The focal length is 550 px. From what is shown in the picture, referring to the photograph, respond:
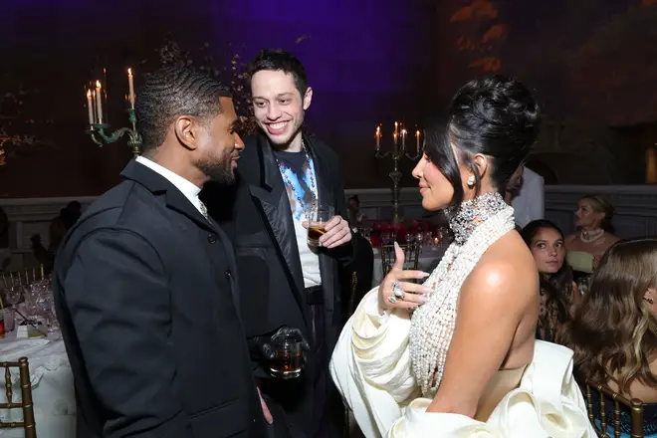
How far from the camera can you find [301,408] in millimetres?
2307

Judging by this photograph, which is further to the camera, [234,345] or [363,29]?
[363,29]

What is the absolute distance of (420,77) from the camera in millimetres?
10891

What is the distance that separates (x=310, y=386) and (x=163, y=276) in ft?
3.88

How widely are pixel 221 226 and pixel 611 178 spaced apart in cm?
769

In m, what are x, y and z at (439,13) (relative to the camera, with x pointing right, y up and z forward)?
(2.26, 4.18, 11.11)

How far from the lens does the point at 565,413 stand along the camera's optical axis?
143cm

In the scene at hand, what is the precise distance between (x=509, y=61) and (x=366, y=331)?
9.36 m

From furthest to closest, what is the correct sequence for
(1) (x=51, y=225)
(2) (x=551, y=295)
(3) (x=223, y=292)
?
(1) (x=51, y=225), (2) (x=551, y=295), (3) (x=223, y=292)

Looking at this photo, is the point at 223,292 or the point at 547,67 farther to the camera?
the point at 547,67

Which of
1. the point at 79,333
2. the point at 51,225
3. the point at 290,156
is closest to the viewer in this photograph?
the point at 79,333

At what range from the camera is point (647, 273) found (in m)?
2.17

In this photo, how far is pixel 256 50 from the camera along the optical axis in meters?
9.61

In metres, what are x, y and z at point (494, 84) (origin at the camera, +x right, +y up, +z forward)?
(0.43, 0.35, 1.41)

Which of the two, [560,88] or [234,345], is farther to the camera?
[560,88]

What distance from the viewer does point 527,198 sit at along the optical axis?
15.6 ft

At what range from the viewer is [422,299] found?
152 centimetres

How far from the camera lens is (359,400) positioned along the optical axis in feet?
5.65

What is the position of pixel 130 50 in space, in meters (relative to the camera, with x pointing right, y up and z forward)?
(-3.08, 2.63, 8.50)

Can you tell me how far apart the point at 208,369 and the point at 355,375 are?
1.68 ft

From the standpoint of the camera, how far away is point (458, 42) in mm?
10805

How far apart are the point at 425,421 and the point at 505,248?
0.46 m

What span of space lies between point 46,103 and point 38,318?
6.04m
